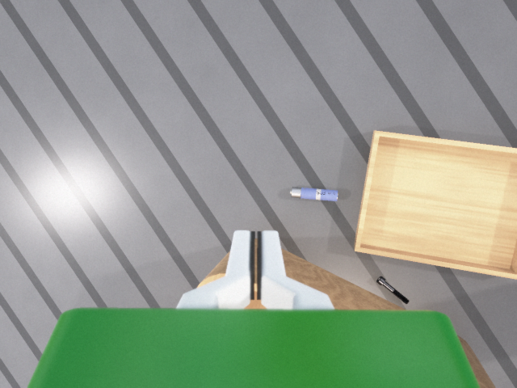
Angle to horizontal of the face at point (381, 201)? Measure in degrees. 0°
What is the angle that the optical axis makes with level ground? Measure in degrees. 76°
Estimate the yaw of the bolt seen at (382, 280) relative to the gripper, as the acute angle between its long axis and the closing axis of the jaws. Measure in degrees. 37°
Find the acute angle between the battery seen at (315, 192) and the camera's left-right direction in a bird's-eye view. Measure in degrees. 3°
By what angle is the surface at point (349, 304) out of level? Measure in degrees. 90°
